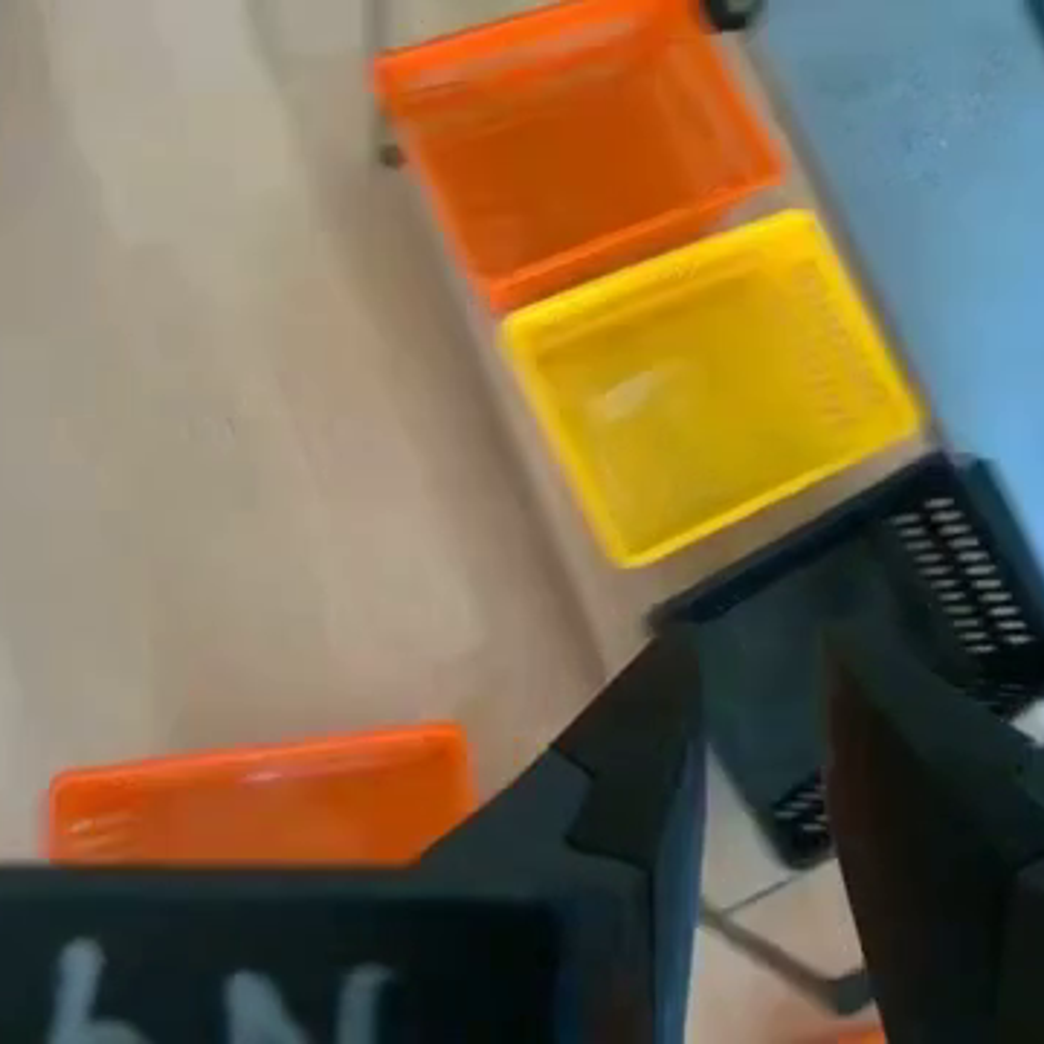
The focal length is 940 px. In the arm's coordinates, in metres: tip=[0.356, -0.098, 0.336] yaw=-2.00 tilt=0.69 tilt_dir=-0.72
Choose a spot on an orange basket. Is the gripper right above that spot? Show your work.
Orange basket: at (346, 798)
Spot straight below the gripper: (502, 771)
Error right in the image ≈ -0.068 m
Error up in the image ≈ -0.013 m
Image right, in the arm's axes = (cos(yaw), sin(yaw)) = (cos(-2.00), sin(-2.00)) = (-0.416, -0.909)
Image up, in the arm's axes = (-sin(yaw), cos(yaw)) = (0.909, -0.416)
Move = error right * image right + error up * image up = -0.068 * (-0.416, -0.909) + (-0.013) * (0.909, -0.416) = (0.016, 0.067) m
Goal = tip + move = (0.356, -0.098) + (0.016, 0.067) = (0.372, -0.031) m
Distance to move = sqrt(0.016^2 + 0.067^2) = 0.069 m
Lined up (within 0.02 m)? 0.069 >= 0.02, so no
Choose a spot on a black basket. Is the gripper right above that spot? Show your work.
Black basket: at (906, 564)
Spot straight below the gripper: (502, 771)
Error right in the image ≈ 0.185 m
Error up in the image ≈ 0.097 m
Image right, in the arm's axes = (cos(yaw), sin(yaw)) = (cos(-2.00), sin(-2.00)) = (-0.416, -0.909)
Image up, in the arm's axes = (-sin(yaw), cos(yaw)) = (0.909, -0.416)
Move = error right * image right + error up * image up = 0.185 * (-0.416, -0.909) + 0.097 * (0.909, -0.416) = (0.011, -0.209) m
Goal = tip + move = (0.356, -0.098) + (0.011, -0.209) = (0.367, -0.307) m
Distance to move = sqrt(0.011^2 + (-0.209)^2) = 0.209 m
Lined up (within 0.02 m)? 0.209 >= 0.02, so no
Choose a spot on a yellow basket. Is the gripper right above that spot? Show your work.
Yellow basket: at (706, 372)
Spot straight below the gripper: (502, 771)
Error right in the image ≈ 0.086 m
Error up in the image ≈ 0.189 m
Image right, in the arm's axes = (cos(yaw), sin(yaw)) = (cos(-2.00), sin(-2.00)) = (-0.416, -0.909)
Image up, in the arm's axes = (-sin(yaw), cos(yaw)) = (0.909, -0.416)
Move = error right * image right + error up * image up = 0.086 * (-0.416, -0.909) + 0.189 * (0.909, -0.416) = (0.136, -0.157) m
Goal = tip + move = (0.356, -0.098) + (0.136, -0.157) = (0.492, -0.255) m
Distance to move = sqrt(0.136^2 + (-0.157)^2) = 0.208 m
Lined up (within 0.02 m)? 0.208 >= 0.02, so no
